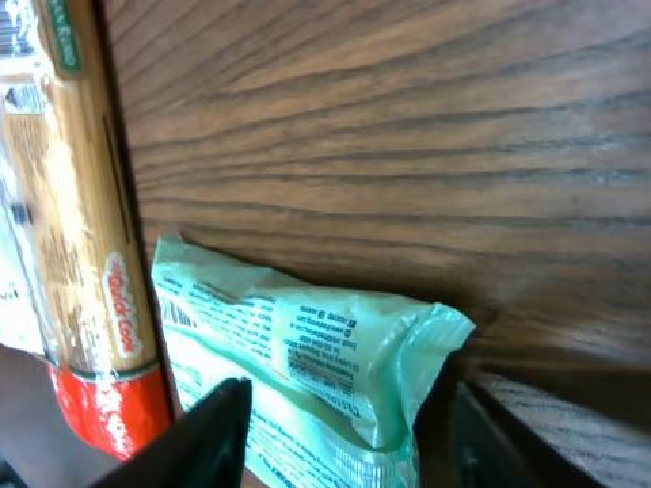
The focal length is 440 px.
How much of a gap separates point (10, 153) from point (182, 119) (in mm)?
83

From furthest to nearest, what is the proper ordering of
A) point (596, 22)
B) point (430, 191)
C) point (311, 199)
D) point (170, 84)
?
point (170, 84) → point (311, 199) → point (430, 191) → point (596, 22)

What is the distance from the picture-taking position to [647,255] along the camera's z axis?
2.98 inches

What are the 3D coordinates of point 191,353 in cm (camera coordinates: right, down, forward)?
(-5.2, 4.3, 17.5)

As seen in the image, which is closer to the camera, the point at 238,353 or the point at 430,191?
the point at 430,191

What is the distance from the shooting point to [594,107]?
0.075 metres

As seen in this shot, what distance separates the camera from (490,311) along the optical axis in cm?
9.9

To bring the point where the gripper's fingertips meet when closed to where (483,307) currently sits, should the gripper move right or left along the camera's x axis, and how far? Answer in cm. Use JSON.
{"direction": "right", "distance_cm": 3.2}

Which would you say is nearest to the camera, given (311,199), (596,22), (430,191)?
(596,22)

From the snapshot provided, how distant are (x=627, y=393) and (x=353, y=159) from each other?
0.261 feet

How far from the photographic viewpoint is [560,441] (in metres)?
0.095

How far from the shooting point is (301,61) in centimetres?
11.6

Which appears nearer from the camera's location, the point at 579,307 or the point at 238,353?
the point at 579,307

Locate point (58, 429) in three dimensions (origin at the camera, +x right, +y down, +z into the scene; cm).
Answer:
(-24.4, 17.0, 41.4)

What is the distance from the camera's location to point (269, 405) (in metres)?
0.133

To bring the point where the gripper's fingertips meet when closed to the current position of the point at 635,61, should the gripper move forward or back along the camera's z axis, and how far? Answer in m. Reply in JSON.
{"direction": "back", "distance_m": 0.025}

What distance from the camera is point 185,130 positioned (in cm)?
16.0

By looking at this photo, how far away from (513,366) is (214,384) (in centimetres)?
11.0

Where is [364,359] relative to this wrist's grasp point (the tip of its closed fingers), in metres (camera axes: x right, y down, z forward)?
(0.004, -0.008, 0.006)

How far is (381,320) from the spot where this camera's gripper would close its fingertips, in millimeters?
20

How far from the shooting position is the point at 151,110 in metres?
0.171

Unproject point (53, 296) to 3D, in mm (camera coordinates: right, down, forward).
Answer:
(-121, 23, 202)

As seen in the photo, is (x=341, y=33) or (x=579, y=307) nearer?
(x=579, y=307)

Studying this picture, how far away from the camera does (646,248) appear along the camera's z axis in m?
0.076

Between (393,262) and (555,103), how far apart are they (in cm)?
5.2

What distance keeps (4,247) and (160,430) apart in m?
0.124

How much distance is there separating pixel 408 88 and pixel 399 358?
0.200ft
